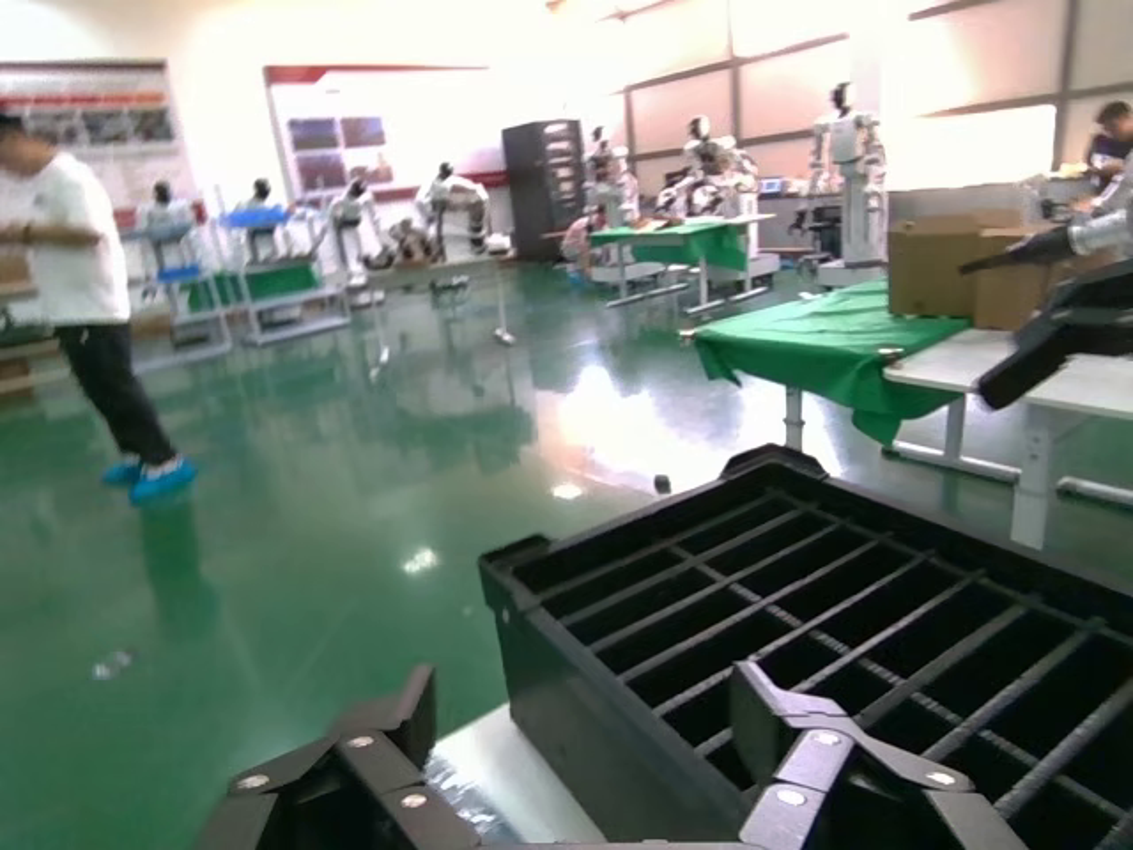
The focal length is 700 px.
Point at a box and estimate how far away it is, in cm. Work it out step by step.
Location: (930, 247)
Edges: (955, 216), (955, 316)
Apparent size = 316 - 216 = 100 px
True size ~ 24.4 cm
Depth = focal length * true size / apparent size = 700 * 24.4 / 100 = 170.8 cm
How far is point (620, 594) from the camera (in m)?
0.54
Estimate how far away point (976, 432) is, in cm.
276.9
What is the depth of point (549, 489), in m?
2.83
